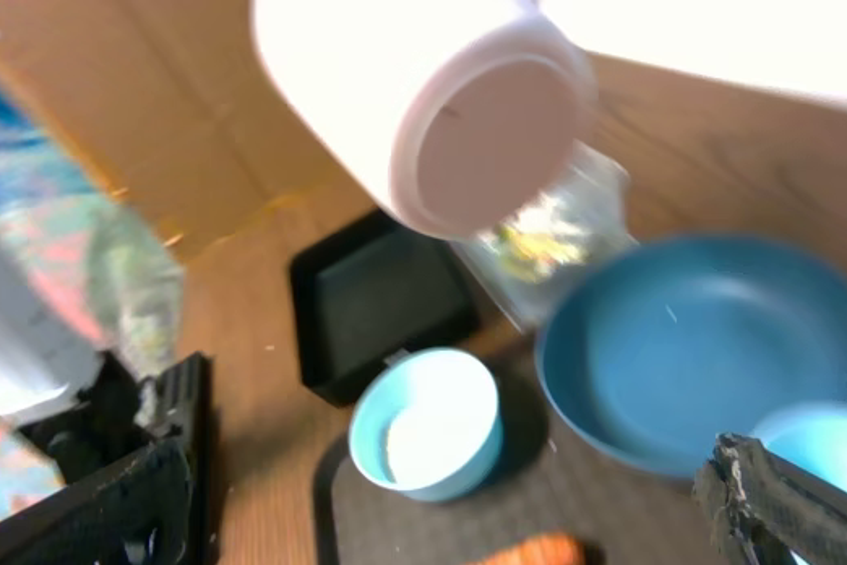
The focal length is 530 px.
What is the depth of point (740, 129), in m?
0.56
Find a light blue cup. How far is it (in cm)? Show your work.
Position in the image: (440, 382)
Opposite edges: (425, 351), (425, 500)
Apparent span = 500 − 351 = 149 px
Actual span ≈ 12.0 cm
Depth = focal length × actual span ÷ apparent span = 530 × 12.0 ÷ 149 = 42.7 cm
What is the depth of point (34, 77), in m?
0.75
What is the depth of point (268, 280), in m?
0.77
